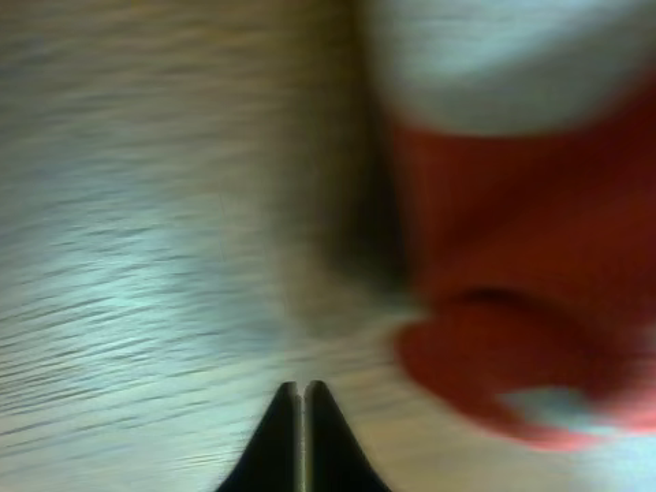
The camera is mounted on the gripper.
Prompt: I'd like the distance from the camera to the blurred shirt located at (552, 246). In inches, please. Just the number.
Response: 3

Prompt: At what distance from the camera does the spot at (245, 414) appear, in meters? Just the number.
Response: 0.12

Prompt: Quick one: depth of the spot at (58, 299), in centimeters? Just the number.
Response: 9

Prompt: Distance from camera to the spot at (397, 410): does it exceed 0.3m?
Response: no

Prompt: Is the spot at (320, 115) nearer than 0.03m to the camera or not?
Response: no

